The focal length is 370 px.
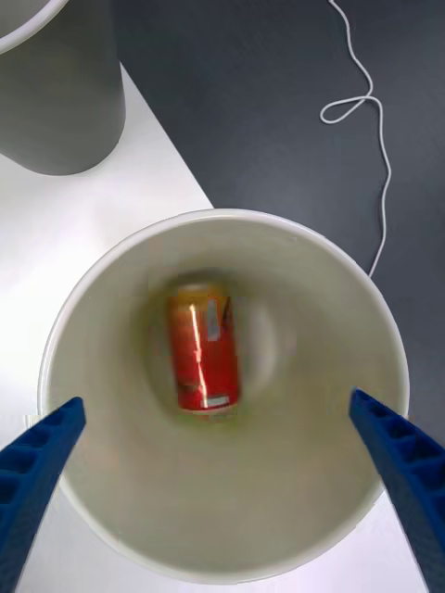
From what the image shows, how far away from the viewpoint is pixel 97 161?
426 mm

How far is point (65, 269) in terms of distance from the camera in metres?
0.426

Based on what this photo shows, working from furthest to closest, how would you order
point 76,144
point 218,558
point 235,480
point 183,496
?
1. point 76,144
2. point 235,480
3. point 183,496
4. point 218,558

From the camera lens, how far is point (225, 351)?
1.121 ft

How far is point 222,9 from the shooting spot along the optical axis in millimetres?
464

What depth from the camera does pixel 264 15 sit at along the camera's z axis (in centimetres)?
47.2

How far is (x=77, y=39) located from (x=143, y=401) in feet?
0.963

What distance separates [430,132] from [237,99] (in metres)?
0.274

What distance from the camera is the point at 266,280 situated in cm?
31.6

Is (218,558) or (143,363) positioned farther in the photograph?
(143,363)

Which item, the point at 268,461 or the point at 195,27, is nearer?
the point at 268,461

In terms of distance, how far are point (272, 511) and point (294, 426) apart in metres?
0.082

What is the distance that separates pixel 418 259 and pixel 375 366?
0.314 m

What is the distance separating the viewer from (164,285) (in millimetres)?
320

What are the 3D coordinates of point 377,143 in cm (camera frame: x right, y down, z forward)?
(21.4, -21.1, 48.6)

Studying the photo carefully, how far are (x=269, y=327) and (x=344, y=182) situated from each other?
9.10 inches

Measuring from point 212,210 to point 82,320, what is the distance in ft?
0.332

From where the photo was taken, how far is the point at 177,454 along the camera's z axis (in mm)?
310

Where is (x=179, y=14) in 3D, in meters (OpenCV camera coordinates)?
(-0.050, -0.363, 0.458)

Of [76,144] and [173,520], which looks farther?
[76,144]

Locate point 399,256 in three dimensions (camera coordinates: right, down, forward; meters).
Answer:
(0.240, -0.058, 0.483)

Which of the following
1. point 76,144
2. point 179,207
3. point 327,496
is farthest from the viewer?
point 179,207

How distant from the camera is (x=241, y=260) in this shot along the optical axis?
0.948ft
